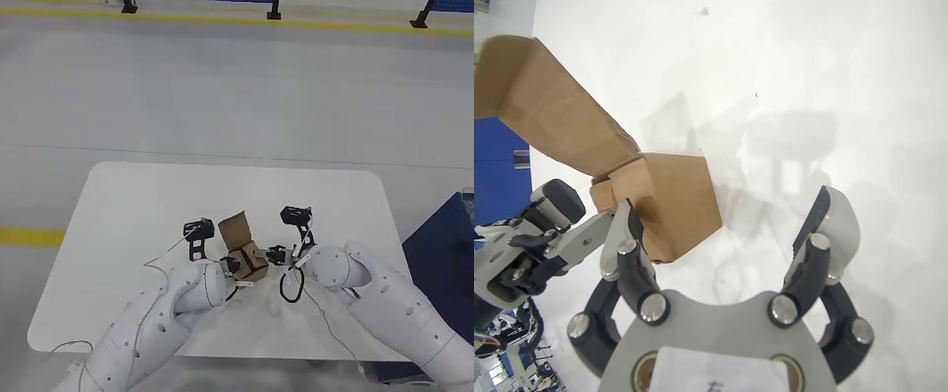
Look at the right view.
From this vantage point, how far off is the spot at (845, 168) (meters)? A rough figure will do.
That's 0.13m.
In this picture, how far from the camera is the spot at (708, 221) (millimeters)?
Roughly 170mm from the viewpoint.
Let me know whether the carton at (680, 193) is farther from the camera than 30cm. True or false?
False
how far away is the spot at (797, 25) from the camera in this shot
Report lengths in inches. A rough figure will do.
Around 5in.
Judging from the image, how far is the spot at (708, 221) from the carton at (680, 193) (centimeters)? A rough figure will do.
Roughly 4cm.
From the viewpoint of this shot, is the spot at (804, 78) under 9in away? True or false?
True
